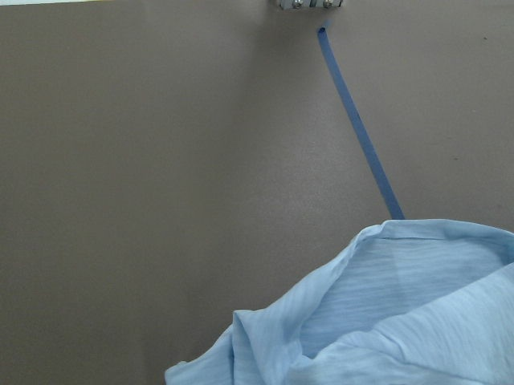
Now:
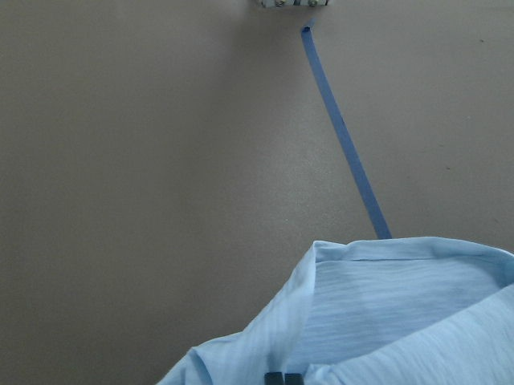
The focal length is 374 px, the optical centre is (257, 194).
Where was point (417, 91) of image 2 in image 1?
[426, 88]
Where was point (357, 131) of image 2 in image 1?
[372, 126]
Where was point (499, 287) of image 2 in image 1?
[503, 264]
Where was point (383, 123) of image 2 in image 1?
[395, 117]
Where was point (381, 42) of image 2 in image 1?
[392, 41]
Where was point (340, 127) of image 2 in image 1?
[356, 122]
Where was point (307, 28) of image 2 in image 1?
[323, 29]
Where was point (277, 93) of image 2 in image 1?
[297, 90]
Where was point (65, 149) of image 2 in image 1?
[108, 144]
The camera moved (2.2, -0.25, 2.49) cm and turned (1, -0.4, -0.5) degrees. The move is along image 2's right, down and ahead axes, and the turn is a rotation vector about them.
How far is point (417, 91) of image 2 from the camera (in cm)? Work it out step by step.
In image 1: (426, 88)
Lens distortion: small
Corrected for the turn = (426, 88) rotated by (-1, 0.4, 0.5) degrees = (429, 96)
Shift in x = 429 − 417 = 12 px
Pixels from centre = 429 − 257 = 172 px
Depth = (focal length × move right − pixels from centre × move ahead) ÷ shift = (374 × 2.2 − 172 × 2.49) ÷ 12 = (822.8 − 428.28) ÷ 12 = 394.52 ÷ 12 = 32.9 cm
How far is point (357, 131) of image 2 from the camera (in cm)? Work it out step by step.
In image 1: (372, 126)
Lens distortion: small
Corrected for the turn = (372, 126) rotated by (-1, 0.4, 0.5) degrees = (375, 134)
Shift in x = 375 − 357 = 18 px
Pixels from centre = 375 − 257 = 118 px
Depth = (focal length × move right − pixels from centre × move ahead) ÷ shift = (374 × 2.2 − 118 × 2.49) ÷ 18 = (822.8 − 293.82) ÷ 18 = 528.98 ÷ 18 = 29.4 cm
